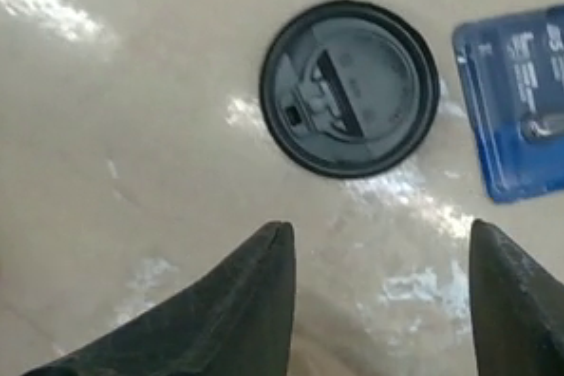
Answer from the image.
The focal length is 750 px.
Planning a pinch grasp: is the loose black lid at pixel (348, 90) narrower than the 1 inch finger gap? (yes/no)
=> no
What's the distance from my viewpoint to the loose black lid at pixel (348, 90)? Answer in inches.
=> The loose black lid at pixel (348, 90) sits about 15.4 inches away.
